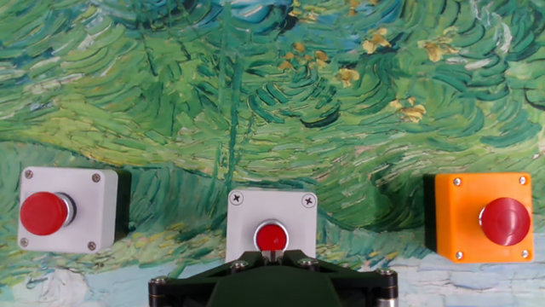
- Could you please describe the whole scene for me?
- Three push-button boxes are spread out in a row on a surface covered with a swirling, painterly pattern in green, blue and yellow. The left and middle boxes are white and the right one is orange, and each has a round red button. Part of a dark gripper reaches in from the bottom edge, in front of the middle box.
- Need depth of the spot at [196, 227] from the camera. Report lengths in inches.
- 15.6 in
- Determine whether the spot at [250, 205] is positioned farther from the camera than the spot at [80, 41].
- no
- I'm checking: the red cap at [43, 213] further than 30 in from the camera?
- no
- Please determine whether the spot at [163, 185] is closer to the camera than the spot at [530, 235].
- no
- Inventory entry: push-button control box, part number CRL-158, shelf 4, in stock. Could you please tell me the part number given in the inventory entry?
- CRL-158
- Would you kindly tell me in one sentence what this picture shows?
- It shows a dark gripper by the middle one of three boxes with red push buttons, all on a surface with a colourful painted-looking design.
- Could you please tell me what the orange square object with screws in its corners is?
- It is a push-button box with a red button.
